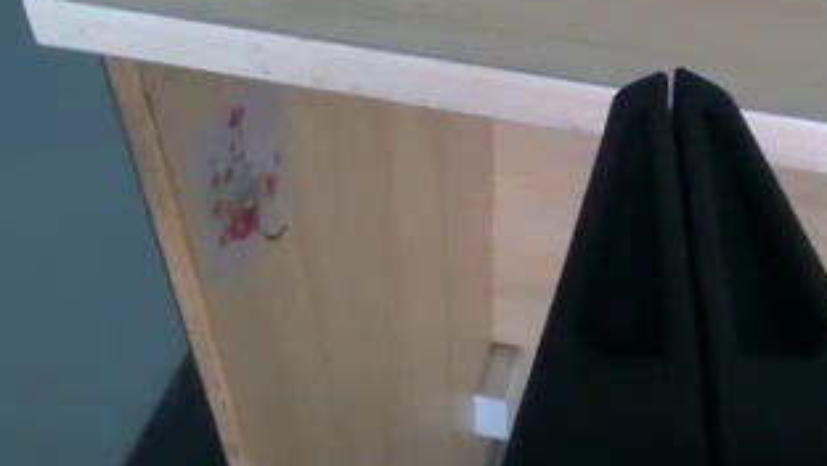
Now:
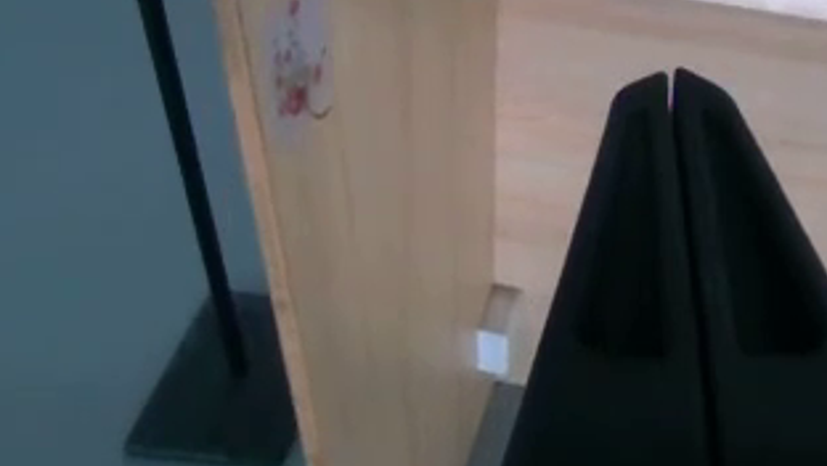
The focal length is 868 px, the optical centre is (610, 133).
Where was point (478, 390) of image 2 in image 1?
[475, 450]
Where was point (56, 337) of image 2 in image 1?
[32, 392]
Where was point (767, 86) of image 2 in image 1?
hidden
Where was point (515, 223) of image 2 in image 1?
[517, 280]
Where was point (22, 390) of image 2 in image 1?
out of view
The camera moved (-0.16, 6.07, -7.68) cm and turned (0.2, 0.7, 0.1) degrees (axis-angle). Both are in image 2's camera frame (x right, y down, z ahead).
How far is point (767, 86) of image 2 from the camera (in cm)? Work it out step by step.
Same point in image 1: hidden, so can't triangulate
Depth ≈ 89.6 cm
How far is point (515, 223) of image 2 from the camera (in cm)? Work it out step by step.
Same point in image 1: (517, 280)
Lens distortion: small
Corrected for the turn = (517, 280) rotated by (-0.2, -0.7, -0.1) degrees = (506, 283)
Shift in y = 283 - 223 = 60 px
Pixels from centre = 283 - 133 = 150 px
Depth = (focal length * move down - pixels from centre * move ahead) / shift = (868 * 6.07 - 150 * (-7.68)) / 60 = (5268.76 - (-1152)) / 60 = 6420.76 / 60 = 107.0 cm
